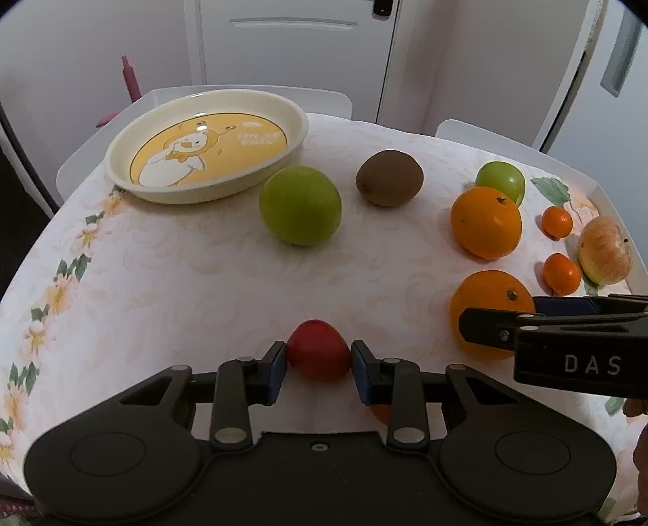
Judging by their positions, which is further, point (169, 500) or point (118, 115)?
point (118, 115)

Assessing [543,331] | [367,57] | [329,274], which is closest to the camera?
[543,331]

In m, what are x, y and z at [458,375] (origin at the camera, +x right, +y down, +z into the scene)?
(0.046, 0.031, 0.089)

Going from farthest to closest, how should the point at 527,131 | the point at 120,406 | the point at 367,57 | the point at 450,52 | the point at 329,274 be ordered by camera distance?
1. the point at 367,57
2. the point at 450,52
3. the point at 527,131
4. the point at 329,274
5. the point at 120,406

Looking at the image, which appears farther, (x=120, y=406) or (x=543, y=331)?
(x=543, y=331)

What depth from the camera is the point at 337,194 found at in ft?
0.639

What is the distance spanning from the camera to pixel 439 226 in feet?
0.779

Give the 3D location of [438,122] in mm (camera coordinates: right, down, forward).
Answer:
(404, -539, 877)

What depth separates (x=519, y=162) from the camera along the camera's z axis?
308mm

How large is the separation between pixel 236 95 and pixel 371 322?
0.298 meters

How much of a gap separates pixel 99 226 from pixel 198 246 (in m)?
0.107

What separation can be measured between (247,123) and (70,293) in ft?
0.821

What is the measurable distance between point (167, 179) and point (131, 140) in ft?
0.277

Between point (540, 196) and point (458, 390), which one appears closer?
point (458, 390)

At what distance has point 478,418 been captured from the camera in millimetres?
62

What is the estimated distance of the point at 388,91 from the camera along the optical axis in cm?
99.8

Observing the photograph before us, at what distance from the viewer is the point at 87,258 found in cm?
19.2

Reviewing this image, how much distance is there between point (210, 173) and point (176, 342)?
0.155 metres

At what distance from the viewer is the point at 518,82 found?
362mm

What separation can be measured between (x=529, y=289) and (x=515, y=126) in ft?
1.212

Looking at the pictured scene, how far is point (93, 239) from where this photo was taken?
7.92 inches

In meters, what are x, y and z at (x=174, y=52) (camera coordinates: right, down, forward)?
(-0.568, -0.890, 0.826)

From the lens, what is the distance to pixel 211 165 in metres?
0.252
